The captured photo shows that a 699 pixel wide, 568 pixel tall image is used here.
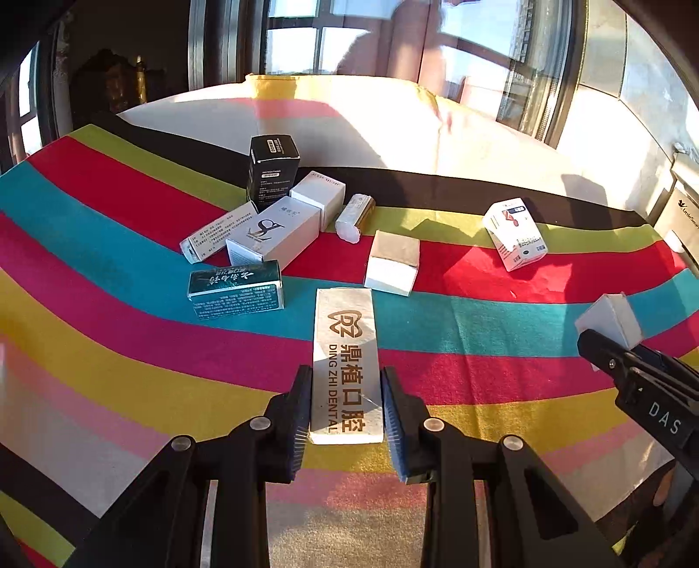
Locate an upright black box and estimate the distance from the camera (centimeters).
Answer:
(273, 167), 20.3 centimeters

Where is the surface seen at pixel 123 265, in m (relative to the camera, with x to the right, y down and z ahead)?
(-0.191, -0.031, 0.173)

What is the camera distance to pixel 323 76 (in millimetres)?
200

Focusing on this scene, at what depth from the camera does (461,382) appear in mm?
173

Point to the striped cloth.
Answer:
[110, 350]

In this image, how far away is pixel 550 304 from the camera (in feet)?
0.743

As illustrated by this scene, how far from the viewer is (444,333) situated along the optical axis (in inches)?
7.93

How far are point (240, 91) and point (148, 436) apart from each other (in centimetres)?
32.0

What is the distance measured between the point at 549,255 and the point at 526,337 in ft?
0.415

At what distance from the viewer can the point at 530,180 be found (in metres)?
0.235

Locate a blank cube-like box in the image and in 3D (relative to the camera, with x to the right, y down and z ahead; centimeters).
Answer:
(392, 267), at (3.7, -2.7, 20.7)

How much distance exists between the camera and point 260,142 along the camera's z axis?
199mm

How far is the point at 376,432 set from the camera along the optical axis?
0.324 ft

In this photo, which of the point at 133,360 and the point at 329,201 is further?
the point at 329,201

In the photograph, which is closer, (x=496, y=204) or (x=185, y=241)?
(x=185, y=241)

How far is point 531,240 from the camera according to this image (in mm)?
224

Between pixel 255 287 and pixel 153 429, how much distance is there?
12.1 centimetres

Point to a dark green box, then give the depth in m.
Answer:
(234, 291), 0.175 m

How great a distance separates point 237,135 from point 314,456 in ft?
1.012

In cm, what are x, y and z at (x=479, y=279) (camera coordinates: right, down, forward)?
(13.1, -2.2, 24.3)

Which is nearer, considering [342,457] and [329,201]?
[342,457]

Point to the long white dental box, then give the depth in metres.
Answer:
(346, 358), 0.117 metres

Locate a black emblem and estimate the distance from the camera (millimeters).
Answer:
[266, 229], 210 millimeters
